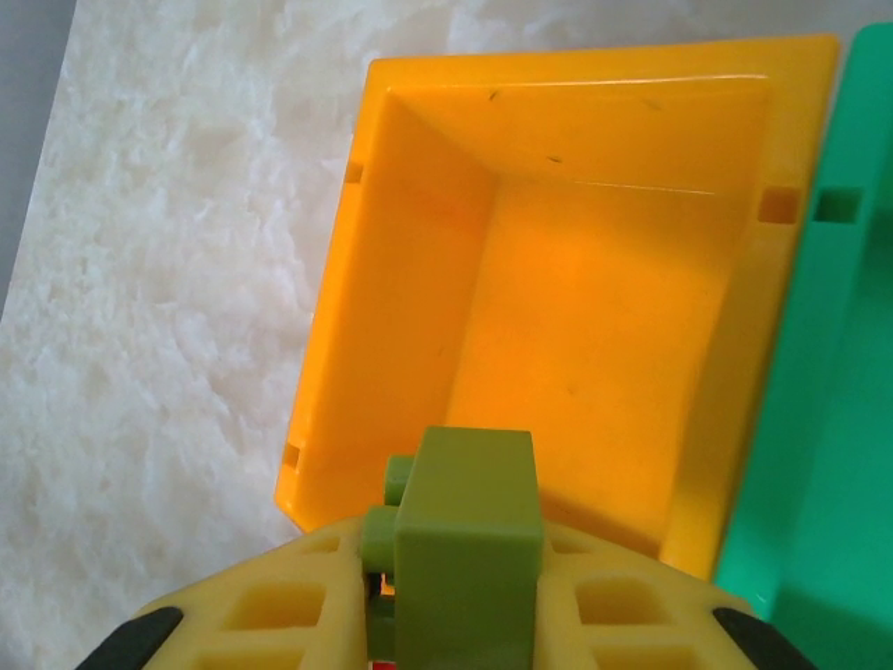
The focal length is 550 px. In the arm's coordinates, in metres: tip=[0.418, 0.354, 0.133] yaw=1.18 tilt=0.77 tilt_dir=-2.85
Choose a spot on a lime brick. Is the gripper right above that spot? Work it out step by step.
Lime brick: at (466, 538)
Going straight down, the gripper lands at: (622, 475)
Offset right in the image ≈ 0.014 m (as if seen from straight overhead; perspective puts the point's pixel left of the landing spot)
Offset up in the image ≈ 0.007 m (as if seen from straight overhead; perspective puts the point's pixel below the landing spot)
Image right, in the arm's axes = (cos(yaw), sin(yaw)) = (cos(1.18), sin(1.18)) = (0.381, 0.925)
Image up, in the arm's axes = (-sin(yaw), cos(yaw)) = (-0.925, 0.381)
Move = offset right × image right + offset up × image up = 0.014 × (0.381, 0.925) + 0.007 × (-0.925, 0.381) = (-0.001, 0.016) m
Goal = tip + move = (0.418, 0.354) + (-0.001, 0.016) = (0.417, 0.370) m
Length of the move = √((-0.001)² + 0.016²) = 0.016 m
Lined up (within 0.02 m)? 0.016 < 0.02, so yes
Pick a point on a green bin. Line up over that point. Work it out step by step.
Green bin: at (837, 419)
Going straight down, the gripper lands at: (622, 475)
Offset right in the image ≈ 0.064 m
Offset up in the image ≈ 0.020 m
Image right, in the arm's axes = (cos(yaw), sin(yaw)) = (cos(1.18), sin(1.18)) = (0.381, 0.925)
Image up, in the arm's axes = (-sin(yaw), cos(yaw)) = (-0.925, 0.381)
Move = offset right × image right + offset up × image up = 0.064 × (0.381, 0.925) + 0.020 × (-0.925, 0.381) = (0.006, 0.067) m
Goal = tip + move = (0.418, 0.354) + (0.006, 0.067) = (0.424, 0.421) m
Length of the move = √(0.006² + 0.067²) = 0.067 m
Lined up to begin with (within 0.02 m)? 0.067 ≥ 0.02, so no
